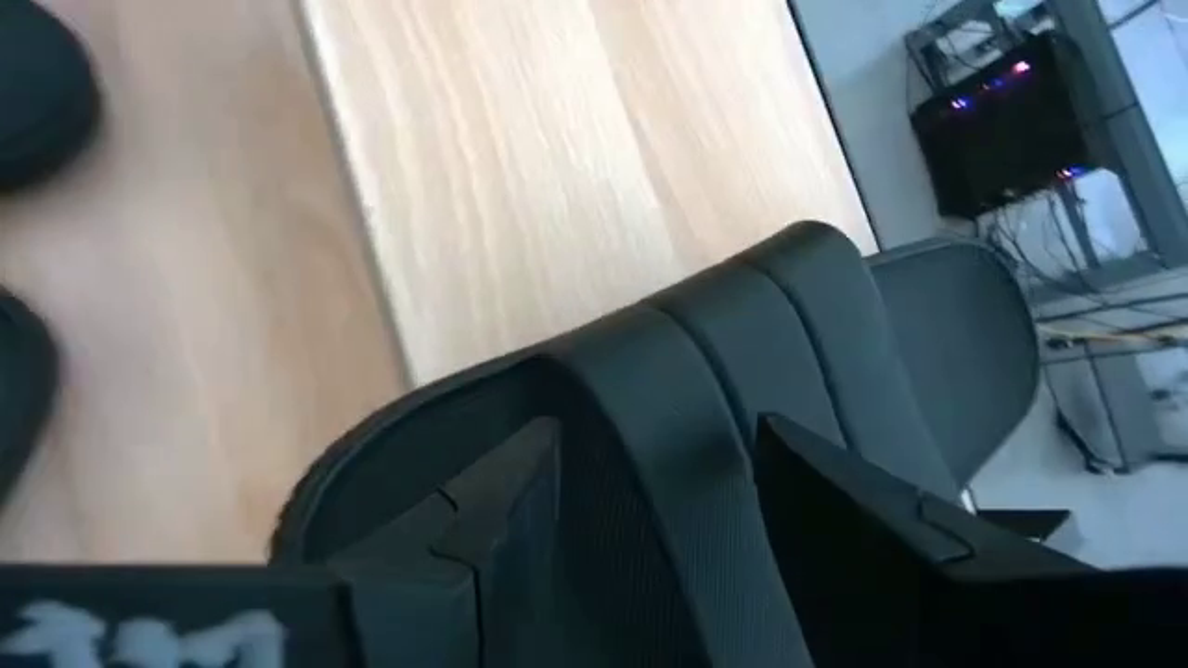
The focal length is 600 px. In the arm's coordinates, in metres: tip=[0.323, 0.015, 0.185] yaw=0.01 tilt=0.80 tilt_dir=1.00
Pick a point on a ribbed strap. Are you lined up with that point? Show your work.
Ribbed strap: at (650, 427)
Where the gripper would land if lowered straight down: (655, 438)
Offset right in the image ≈ -0.001 m
Offset up in the image ≈ 0.002 m
Image right, in the arm's axes = (cos(yaw), sin(yaw)) = (cos(0.01), sin(0.01)) = (1.000, 0.010)
Image up, in the arm's axes = (-sin(yaw), cos(yaw)) = (-0.010, 1.000)
Move = offset right × image right + offset up × image up = -0.001 × (1.000, 0.010) + 0.002 × (-0.010, 1.000) = (-0.001, 0.002) m
Goal = tip + move = (0.323, 0.015) + (-0.001, 0.002) = (0.322, 0.017) m
Length of the move = √((-0.001)² + 0.002²) = 0.002 m
Lined up (within 0.02 m)? 0.002 < 0.02, so yes
